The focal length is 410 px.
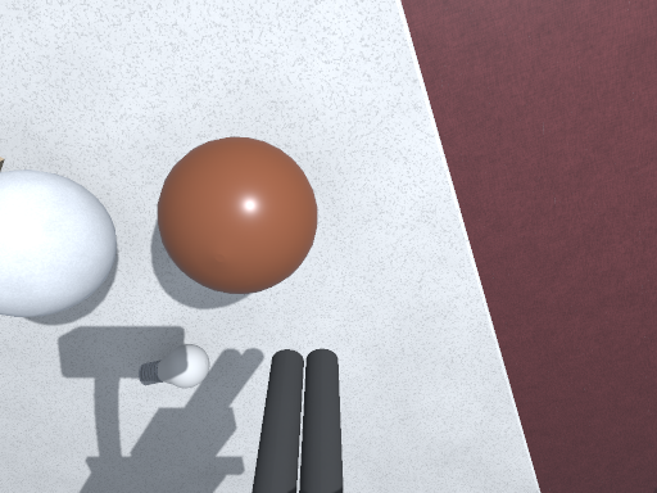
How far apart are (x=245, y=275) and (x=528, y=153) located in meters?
1.047

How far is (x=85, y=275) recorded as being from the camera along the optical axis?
0.179 m

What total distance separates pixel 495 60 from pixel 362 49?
35.26 inches

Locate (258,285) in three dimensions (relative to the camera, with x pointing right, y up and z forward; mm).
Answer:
(-28, -16, 163)

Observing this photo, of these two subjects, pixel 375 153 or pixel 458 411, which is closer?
pixel 375 153

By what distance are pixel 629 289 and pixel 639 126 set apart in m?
0.503

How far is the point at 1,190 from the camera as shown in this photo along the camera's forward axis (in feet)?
0.535

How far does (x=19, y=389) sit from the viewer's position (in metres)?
0.293

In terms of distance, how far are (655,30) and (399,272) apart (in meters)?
1.042

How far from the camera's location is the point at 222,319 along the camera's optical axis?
0.825ft

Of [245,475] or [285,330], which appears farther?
[245,475]

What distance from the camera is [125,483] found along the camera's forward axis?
1.150ft

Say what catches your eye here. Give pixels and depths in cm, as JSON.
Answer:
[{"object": "ball", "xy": [236, 215], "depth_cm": 14.4}, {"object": "bulb", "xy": [177, 367], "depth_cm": 24.2}]

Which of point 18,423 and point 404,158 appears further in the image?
point 18,423

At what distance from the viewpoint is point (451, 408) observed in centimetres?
28.5

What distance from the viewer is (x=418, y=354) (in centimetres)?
26.0

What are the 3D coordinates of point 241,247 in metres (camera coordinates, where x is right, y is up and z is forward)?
(-0.031, 0.000, 0.147)

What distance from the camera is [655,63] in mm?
910
